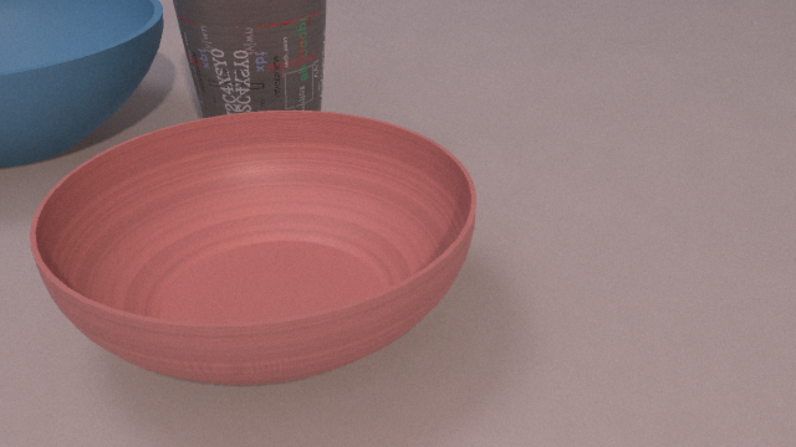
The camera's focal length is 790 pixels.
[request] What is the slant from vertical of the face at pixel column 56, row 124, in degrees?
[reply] 40 degrees
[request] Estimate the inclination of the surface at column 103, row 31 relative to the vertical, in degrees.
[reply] 33 degrees
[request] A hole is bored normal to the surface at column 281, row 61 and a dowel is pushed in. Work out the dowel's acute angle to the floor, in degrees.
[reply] 6 degrees
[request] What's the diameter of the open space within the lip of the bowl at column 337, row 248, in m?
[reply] 0.163 m
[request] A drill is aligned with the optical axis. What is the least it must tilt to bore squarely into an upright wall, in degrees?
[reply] 31 degrees
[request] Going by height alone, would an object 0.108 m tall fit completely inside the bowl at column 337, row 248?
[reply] No
